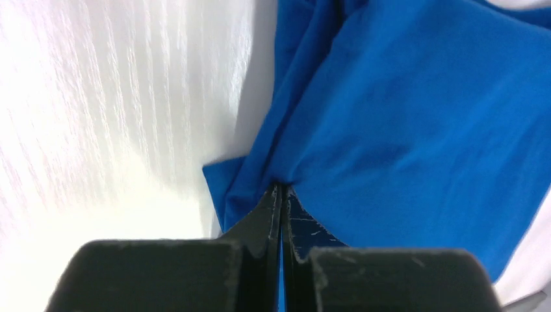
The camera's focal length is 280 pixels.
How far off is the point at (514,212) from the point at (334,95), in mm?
Around 263 millimetres, point to point.
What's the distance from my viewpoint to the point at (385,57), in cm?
About 13.8 centimetres from the camera.
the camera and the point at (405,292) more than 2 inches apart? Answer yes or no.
no
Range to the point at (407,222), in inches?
The depth is 8.4 inches.
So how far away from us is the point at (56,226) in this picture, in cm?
12.4 centimetres or so.
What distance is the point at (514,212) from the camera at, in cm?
That's 27.4 centimetres.
